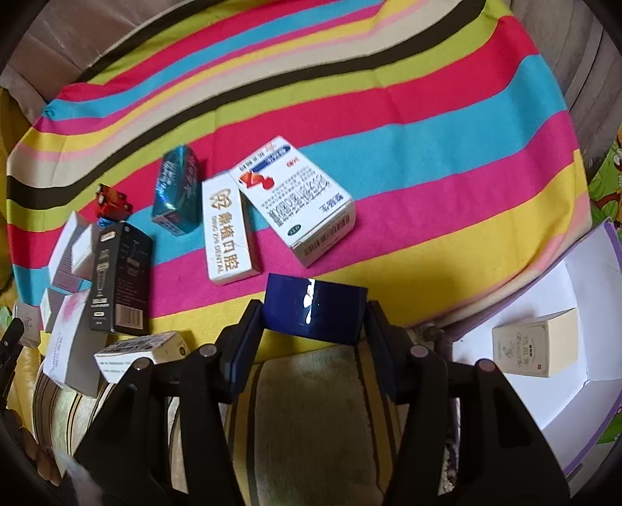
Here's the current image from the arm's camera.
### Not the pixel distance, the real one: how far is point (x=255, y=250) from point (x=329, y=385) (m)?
0.096 meters

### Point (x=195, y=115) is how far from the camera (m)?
0.236 meters

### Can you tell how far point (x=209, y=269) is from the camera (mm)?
139 millimeters

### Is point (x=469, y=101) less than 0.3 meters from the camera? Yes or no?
yes

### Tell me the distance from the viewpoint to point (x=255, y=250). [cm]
15.6 centimeters

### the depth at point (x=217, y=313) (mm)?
144 millimeters

